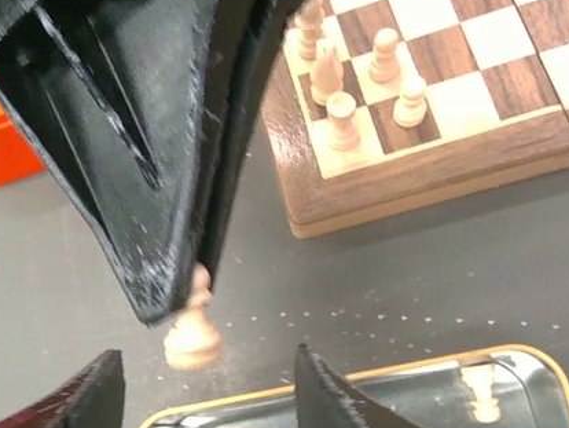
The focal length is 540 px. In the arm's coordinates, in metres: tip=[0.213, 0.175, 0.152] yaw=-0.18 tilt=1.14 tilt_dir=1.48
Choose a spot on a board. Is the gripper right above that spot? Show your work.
Board: at (528, 102)
Where the gripper would land: (210, 365)
Offset right in the image ≈ 0.140 m
Offset up in the image ≈ 0.142 m
Image right, in the arm's axes = (cos(yaw), sin(yaw)) = (cos(-0.18), sin(-0.18)) = (0.984, -0.179)
Image up, in the arm's axes = (-sin(yaw), cos(yaw)) = (0.179, 0.984)
Move = offset right × image right + offset up × image up = 0.140 × (0.984, -0.179) + 0.142 × (0.179, 0.984) = (0.163, 0.115) m
Target = tip + move = (0.213, 0.175) + (0.163, 0.115) = (0.376, 0.290) m
Distance to move = √(0.163² + 0.115²) = 0.199 m
Lined up (within 0.02 m)? 0.199 ≥ 0.02, so no
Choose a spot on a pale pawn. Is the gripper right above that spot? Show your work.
Pale pawn: at (344, 136)
Where the gripper would land: (210, 365)
Offset right in the image ≈ 0.048 m
Offset up in the image ≈ 0.128 m
Image right, in the arm's axes = (cos(yaw), sin(yaw)) = (cos(-0.18), sin(-0.18)) = (0.984, -0.179)
Image up, in the arm's axes = (-sin(yaw), cos(yaw)) = (0.179, 0.984)
Move = offset right × image right + offset up × image up = 0.048 × (0.984, -0.179) + 0.128 × (0.179, 0.984) = (0.070, 0.117) m
Target = tip + move = (0.213, 0.175) + (0.070, 0.117) = (0.283, 0.292) m
Distance to move = √(0.070² + 0.117²) = 0.136 m
Lined up (within 0.02 m)? 0.136 ≥ 0.02, so no
